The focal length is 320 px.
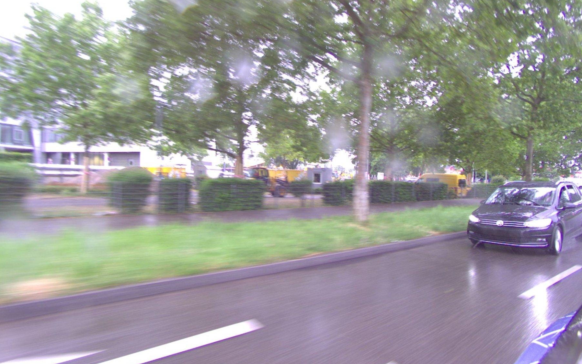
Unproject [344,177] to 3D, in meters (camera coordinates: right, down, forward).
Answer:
(3.29, -0.29, 20.01)

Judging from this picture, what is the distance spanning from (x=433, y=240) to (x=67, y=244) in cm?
852

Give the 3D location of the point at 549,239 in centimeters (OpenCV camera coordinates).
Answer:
(561, 121, 709)

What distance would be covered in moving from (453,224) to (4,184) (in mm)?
14563

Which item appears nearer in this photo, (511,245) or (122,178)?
(511,245)

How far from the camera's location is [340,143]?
23.7m

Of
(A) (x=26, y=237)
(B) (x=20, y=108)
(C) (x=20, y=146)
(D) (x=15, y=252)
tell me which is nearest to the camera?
(D) (x=15, y=252)

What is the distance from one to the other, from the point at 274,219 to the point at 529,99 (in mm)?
17870

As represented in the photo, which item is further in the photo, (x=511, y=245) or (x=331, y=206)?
(x=331, y=206)

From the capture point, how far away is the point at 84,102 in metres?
20.4

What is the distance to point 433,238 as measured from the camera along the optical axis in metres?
8.69

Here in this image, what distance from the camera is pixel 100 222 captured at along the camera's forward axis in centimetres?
1054

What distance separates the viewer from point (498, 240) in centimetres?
751

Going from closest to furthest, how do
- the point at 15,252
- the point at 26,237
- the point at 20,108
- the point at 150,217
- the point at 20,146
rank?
1. the point at 15,252
2. the point at 26,237
3. the point at 150,217
4. the point at 20,108
5. the point at 20,146

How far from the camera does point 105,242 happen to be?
21.5ft

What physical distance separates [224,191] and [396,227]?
336 inches

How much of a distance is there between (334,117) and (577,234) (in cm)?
1430

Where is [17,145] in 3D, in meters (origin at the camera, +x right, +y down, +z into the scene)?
(-50.44, -6.55, 58.37)

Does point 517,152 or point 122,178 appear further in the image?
point 517,152

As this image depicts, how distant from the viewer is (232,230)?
8817 mm

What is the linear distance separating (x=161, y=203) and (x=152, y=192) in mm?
641

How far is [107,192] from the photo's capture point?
12.5 meters

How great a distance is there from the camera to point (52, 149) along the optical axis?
6128 centimetres
